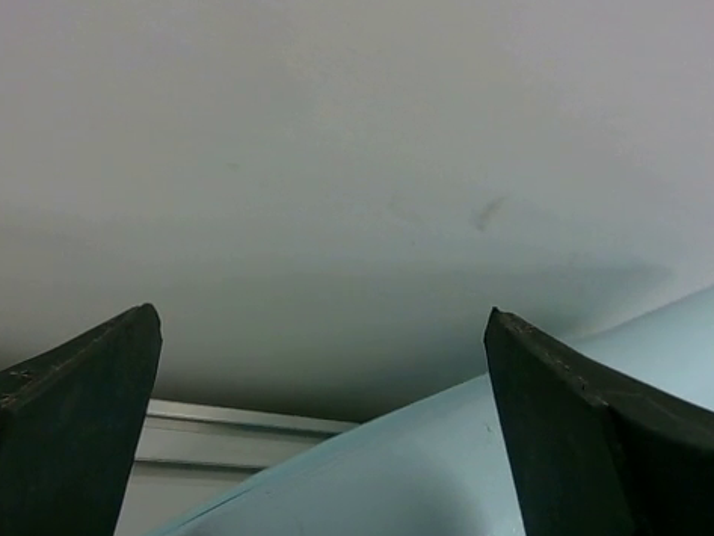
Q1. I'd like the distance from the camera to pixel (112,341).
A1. 12.1 centimetres

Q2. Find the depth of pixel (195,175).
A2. 26.1 centimetres

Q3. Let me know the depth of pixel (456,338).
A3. 40.2 centimetres

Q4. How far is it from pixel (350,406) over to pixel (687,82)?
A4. 31.1 centimetres

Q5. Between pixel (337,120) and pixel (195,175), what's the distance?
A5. 6.8 centimetres

